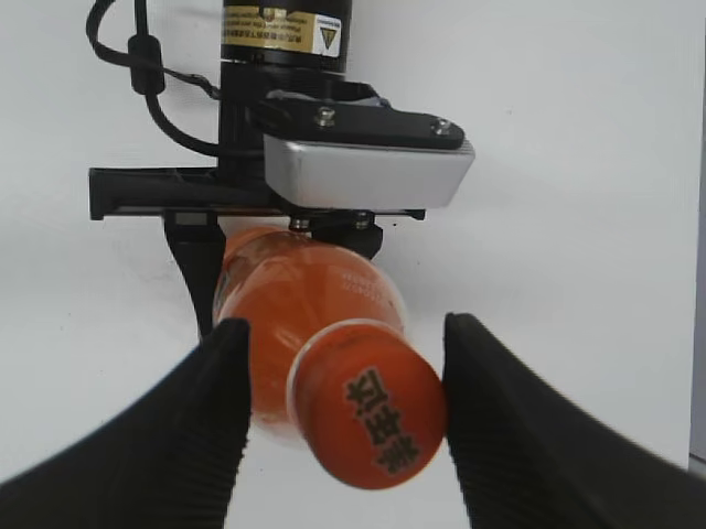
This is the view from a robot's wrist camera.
What's the move from fingertips to the cap seen at <377, 417>, per gripper axis? Round it. Write numbers in words.
=> right: zero centimetres, down: zero centimetres and back: two centimetres
The gripper tips — how far from the yellow arm sticker seen at <284, 24>? Round it. Write numbers in words.
=> fifteen centimetres
